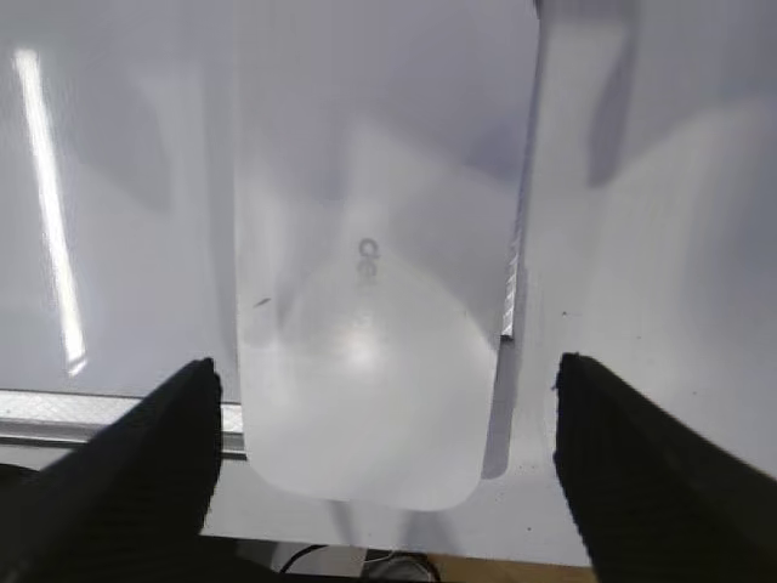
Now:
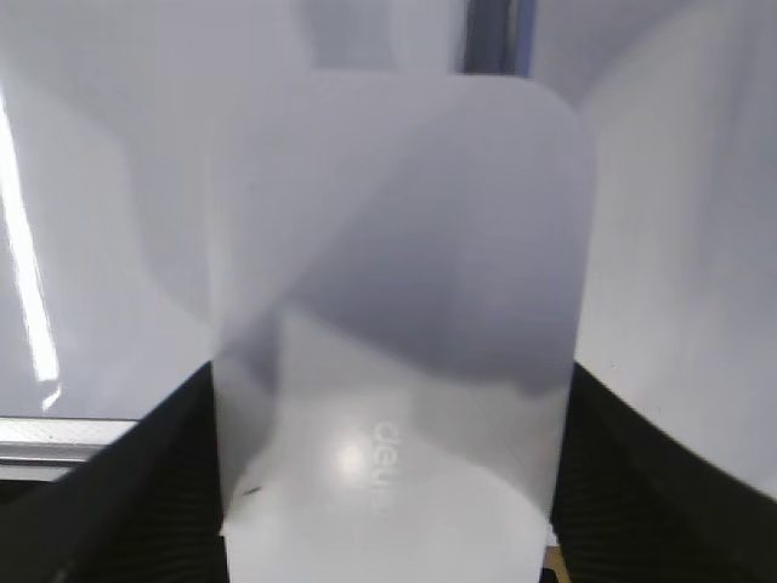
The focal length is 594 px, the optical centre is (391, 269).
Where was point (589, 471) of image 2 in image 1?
on the gripper
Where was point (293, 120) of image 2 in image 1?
out of view
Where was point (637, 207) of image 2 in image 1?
[674, 160]
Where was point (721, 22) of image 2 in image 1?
out of view
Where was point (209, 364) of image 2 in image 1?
on the gripper
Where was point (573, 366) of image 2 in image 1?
on the gripper
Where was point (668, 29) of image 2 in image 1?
out of view
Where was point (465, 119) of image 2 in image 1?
out of view
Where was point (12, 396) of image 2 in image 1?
out of view
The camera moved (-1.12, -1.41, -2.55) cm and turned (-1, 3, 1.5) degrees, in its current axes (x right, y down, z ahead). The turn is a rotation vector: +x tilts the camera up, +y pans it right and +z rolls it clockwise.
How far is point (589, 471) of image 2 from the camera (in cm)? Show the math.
Match in image 1: it moves with the camera, so can't triangulate
Estimated depth ≈ 9.3 cm
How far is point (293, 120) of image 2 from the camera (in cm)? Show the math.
Match in image 1: out of view, so can't triangulate
Estimated depth ≈ 9.4 cm
